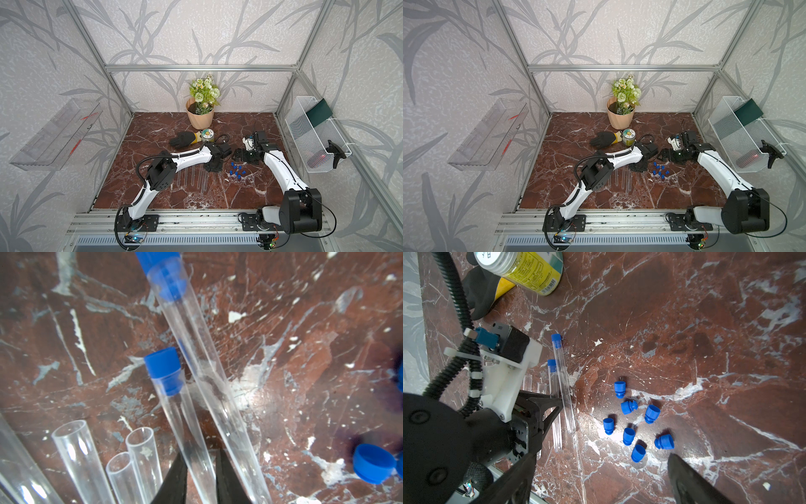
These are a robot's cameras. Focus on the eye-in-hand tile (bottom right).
| Euclidean distance to the glove near column 483, row 289 from fingertips (centimeters) | 39.0 |
| fingertips to the can near column 531, row 271 along approach axis (centimeters) | 17.3 |
| wrist-cam end effector alignment to the can near column 531, row 271 (centimeters; positive means left and down) | 9.6, -12.4 |
